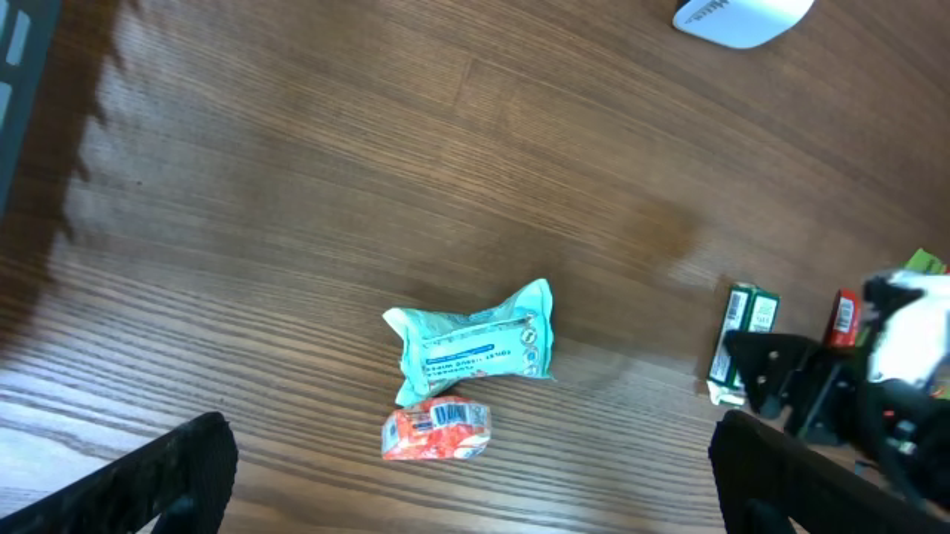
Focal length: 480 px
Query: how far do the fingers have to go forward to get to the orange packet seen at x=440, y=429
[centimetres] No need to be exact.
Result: About 18 cm, forward only.
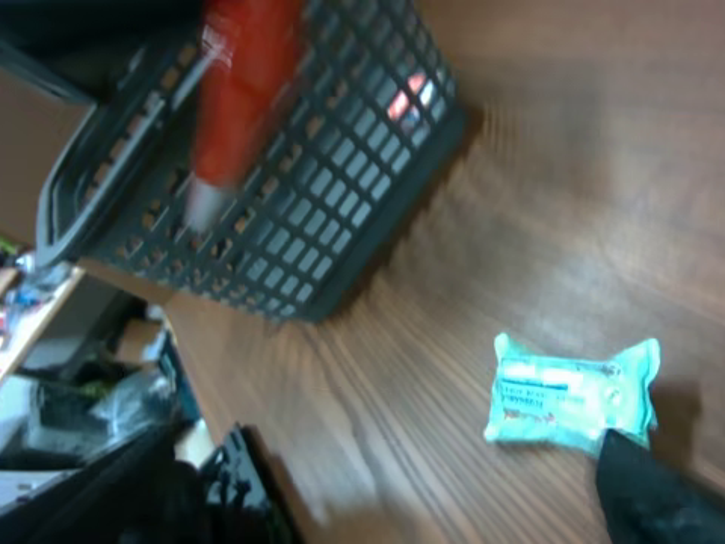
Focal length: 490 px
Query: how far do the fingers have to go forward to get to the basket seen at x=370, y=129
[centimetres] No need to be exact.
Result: About 44 cm, forward only.
